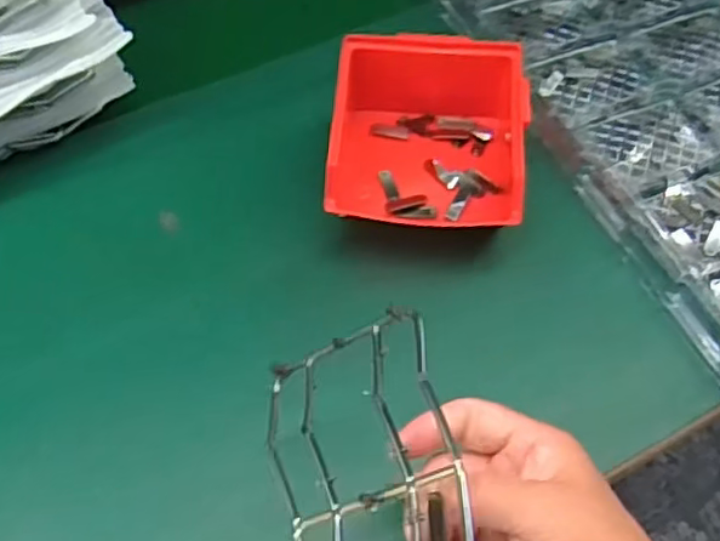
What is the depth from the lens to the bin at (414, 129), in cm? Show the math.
Edges: (329, 127), (528, 127)
Actual size across the view: about 13.7 cm
Size in the image = 528 - 329 = 199 px
Focal length: about 740 px
Depth = focal length * actual size / size in the image = 740 * 13.7 / 199 = 50.9 cm
